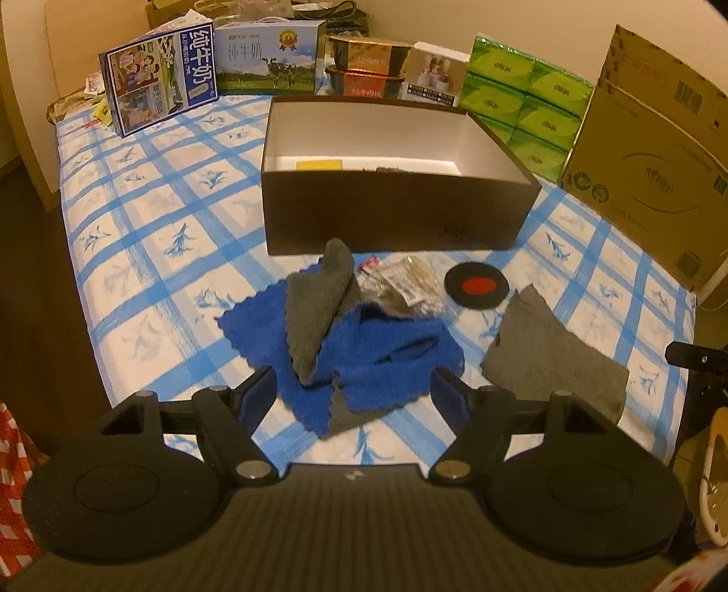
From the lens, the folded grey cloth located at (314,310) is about 12.9 inches away.
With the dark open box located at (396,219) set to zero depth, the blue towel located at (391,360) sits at -3.0 inches.
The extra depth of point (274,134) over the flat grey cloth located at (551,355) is 6.6 inches.
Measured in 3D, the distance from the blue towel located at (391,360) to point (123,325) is 11.7 inches.
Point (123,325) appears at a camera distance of 12.5 inches.
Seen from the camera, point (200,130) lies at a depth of 24.5 inches.
